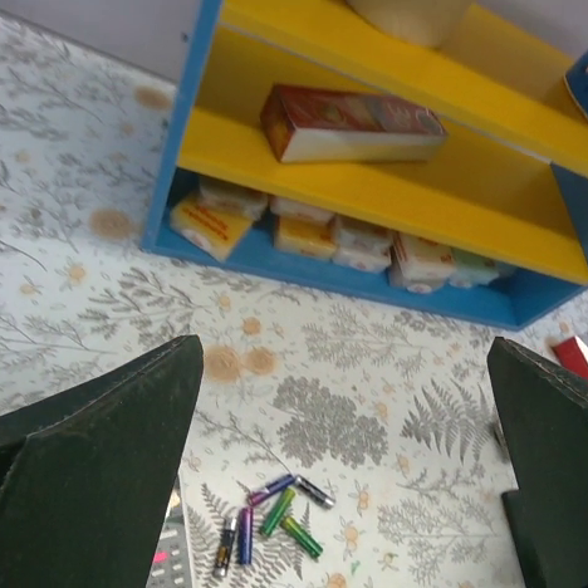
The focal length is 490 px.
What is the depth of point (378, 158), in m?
0.503
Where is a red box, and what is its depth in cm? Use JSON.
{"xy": [312, 126], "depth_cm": 42.6}
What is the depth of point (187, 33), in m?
0.601
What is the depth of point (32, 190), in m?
0.472
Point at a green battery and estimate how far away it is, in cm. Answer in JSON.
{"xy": [298, 532], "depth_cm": 42.3}
